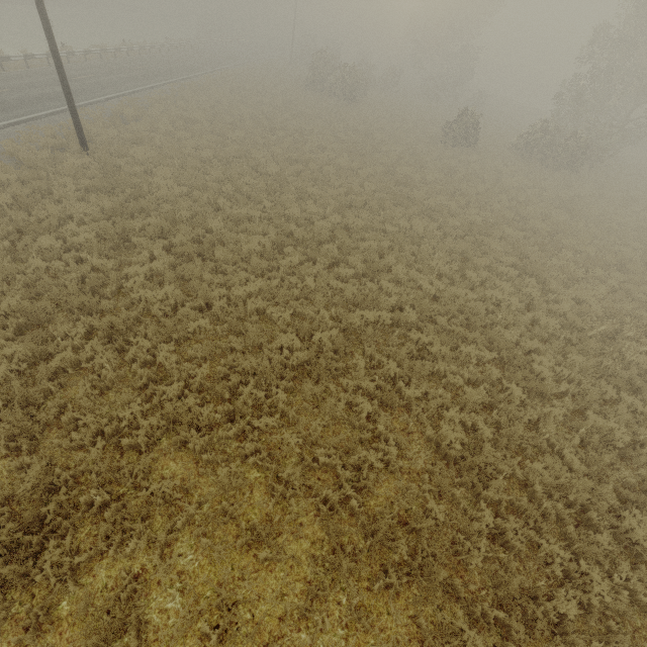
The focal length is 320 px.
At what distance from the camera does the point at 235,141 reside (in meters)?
18.3

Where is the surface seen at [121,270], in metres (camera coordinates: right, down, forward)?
(-6.02, -1.59, 9.66)

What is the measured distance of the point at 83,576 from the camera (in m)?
4.74

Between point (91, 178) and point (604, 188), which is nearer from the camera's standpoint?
point (91, 178)

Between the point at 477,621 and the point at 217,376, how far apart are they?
20.8ft

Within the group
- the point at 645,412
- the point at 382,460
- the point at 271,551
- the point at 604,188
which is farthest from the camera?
the point at 604,188

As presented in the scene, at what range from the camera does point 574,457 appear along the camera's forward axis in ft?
22.5

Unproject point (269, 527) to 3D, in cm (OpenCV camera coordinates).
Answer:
(-85, 321, 509)

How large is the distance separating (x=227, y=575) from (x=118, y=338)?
564 centimetres

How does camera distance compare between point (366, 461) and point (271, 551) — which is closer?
point (271, 551)

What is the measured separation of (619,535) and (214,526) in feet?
24.8

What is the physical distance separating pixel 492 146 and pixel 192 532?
1292 inches

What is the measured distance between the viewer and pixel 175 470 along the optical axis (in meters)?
5.95

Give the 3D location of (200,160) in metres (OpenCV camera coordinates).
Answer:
(-6.16, -8.19, 16.23)

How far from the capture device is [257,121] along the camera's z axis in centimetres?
2142

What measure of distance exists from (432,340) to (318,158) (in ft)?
48.5

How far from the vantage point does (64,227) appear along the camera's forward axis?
988 cm

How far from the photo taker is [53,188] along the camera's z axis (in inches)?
458

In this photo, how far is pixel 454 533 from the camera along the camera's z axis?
576cm

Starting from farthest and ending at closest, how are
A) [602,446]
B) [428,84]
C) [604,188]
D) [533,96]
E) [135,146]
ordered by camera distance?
[533,96] > [428,84] > [604,188] > [135,146] > [602,446]

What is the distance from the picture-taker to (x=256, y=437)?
642 cm

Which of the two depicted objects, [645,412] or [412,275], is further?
[412,275]
